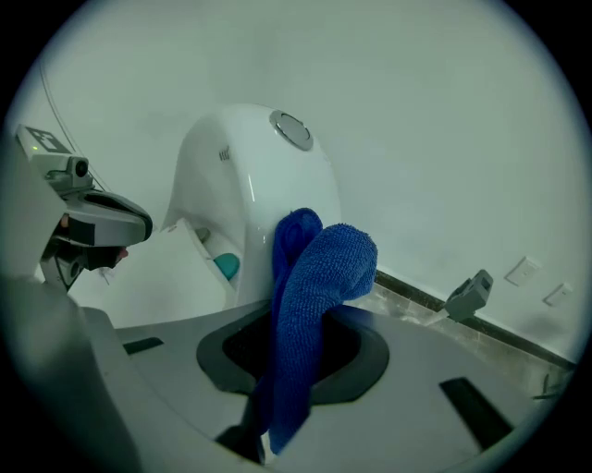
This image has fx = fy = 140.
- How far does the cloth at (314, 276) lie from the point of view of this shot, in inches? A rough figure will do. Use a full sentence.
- The z-distance from the camera to the cloth at (314, 276) is 3 inches.
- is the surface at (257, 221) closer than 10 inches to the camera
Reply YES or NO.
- YES
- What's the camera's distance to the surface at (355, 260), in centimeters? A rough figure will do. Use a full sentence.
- From where the picture was taken, the surface at (355, 260) is about 9 centimeters away.
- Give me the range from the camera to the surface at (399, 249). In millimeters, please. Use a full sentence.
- From the lens, the surface at (399, 249) is about 405 millimeters away.
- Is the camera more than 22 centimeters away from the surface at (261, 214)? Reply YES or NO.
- NO
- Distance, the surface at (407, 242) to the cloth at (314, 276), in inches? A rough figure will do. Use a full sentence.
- The segment joining the surface at (407, 242) and the cloth at (314, 276) has a length of 18 inches.
